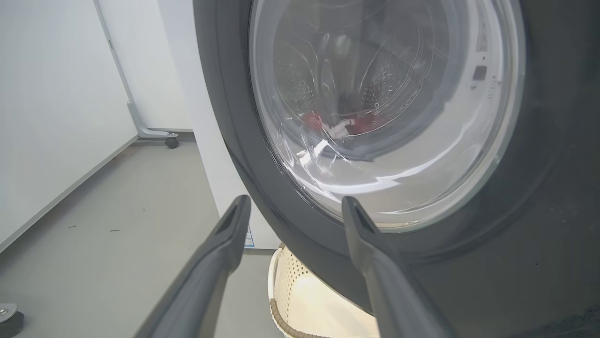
So how far away from us is the spot at (187, 25) in this picture?
About 30.9 cm
So how far away from us is the spot at (232, 176) in this picture?
About 45.4 cm
how far is it the spot at (232, 176) to the spot at (187, 25)
About 25.5 cm
